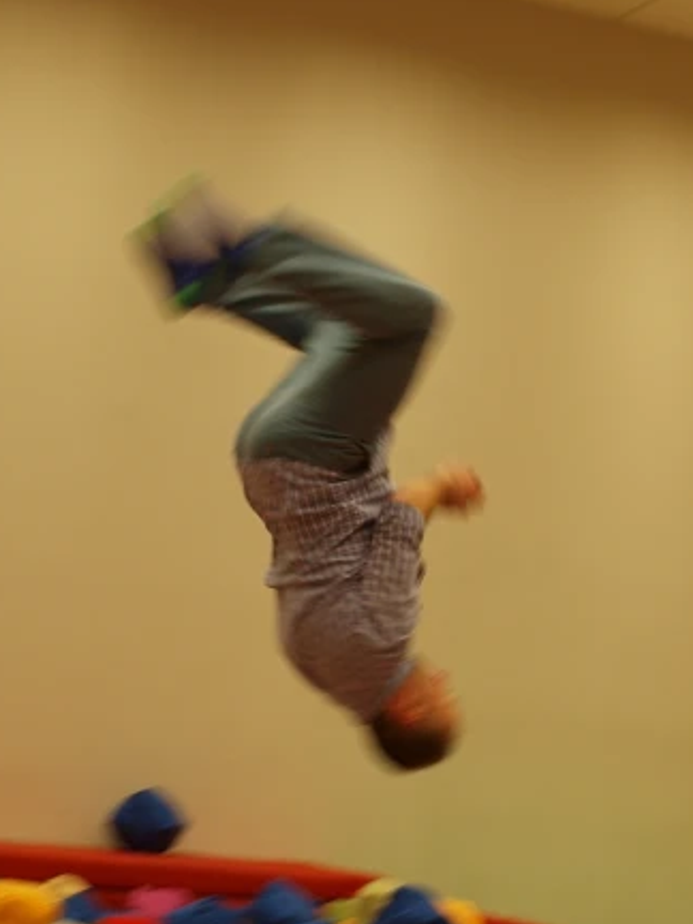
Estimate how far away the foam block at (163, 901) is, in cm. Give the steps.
Opposite edges: (125, 899), (192, 899)
Actual span ≈ 15.7 cm
Span in pixels = 192 - 125 = 67 px
Focal length ≈ 1850 px
Distance from the camera = focal length × actual span / span in pixels = 1850 × 15.7 / 67 = 433.5 cm
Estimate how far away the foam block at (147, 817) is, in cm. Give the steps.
Opposite edges: (107, 822), (187, 822)
Actual span ≈ 21.1 cm
Span in pixels = 187 - 107 = 80 px
Distance from the camera = focal length × actual span / span in pixels = 1850 × 21.1 / 80 = 487.9 cm
